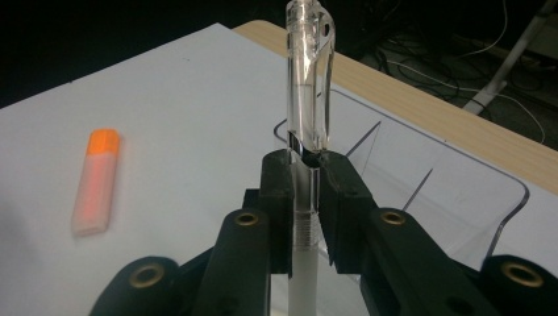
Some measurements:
1. Someone wants to drag the pen located at (311, 29) to the orange marker located at (91, 208). Do they drag it right or left in the picture? Return JSON.
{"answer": "left"}
2. In image coordinates, is the orange cap located at (103, 141) located right or left of the pen located at (311, 29)? Return JSON.
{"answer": "left"}
3. From the orange marker located at (91, 208), which vertical direction in the image leads to the pen located at (311, 29)? Say up or down. Return JSON.
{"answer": "up"}
